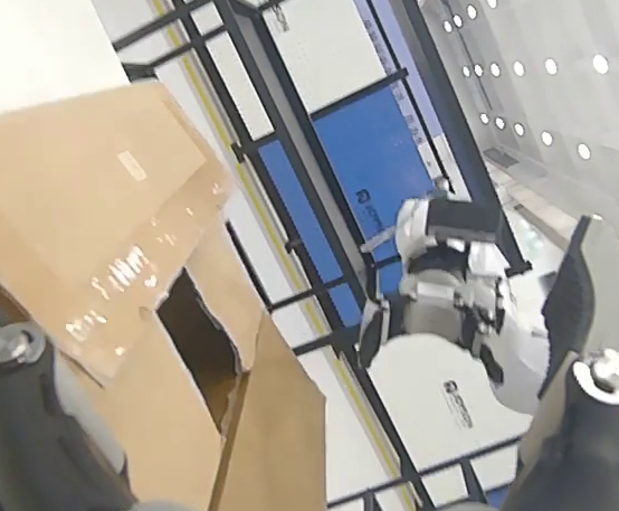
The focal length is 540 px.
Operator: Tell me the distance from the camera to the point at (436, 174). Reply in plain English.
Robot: The point at (436, 174) has a depth from the camera of 330.7 cm.
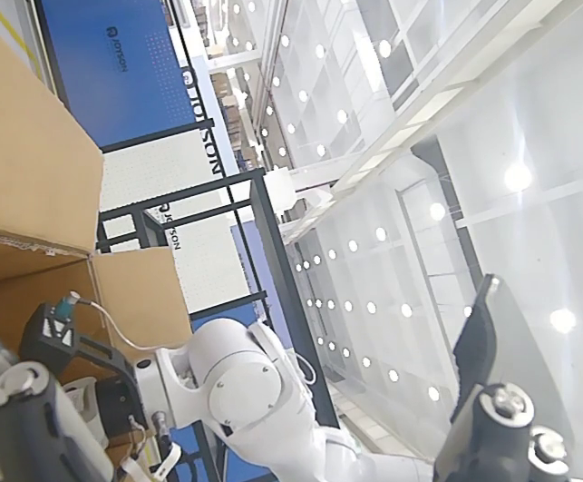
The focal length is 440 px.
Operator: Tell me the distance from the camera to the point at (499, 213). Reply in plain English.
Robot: The point at (499, 213) has a depth from the camera of 525.4 cm.
